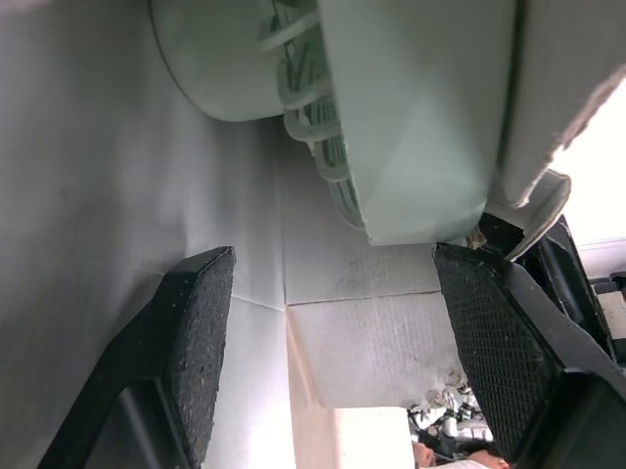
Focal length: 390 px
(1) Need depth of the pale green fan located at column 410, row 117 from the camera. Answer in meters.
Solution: about 0.059 m
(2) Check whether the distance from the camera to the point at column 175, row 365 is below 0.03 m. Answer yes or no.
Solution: no
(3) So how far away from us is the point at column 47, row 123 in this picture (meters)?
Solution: about 0.072 m
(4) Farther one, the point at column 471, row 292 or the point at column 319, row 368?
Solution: the point at column 319, row 368
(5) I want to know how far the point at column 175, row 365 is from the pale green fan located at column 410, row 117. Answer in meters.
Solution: about 0.055 m
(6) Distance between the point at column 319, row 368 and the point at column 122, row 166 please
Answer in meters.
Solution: about 0.125 m
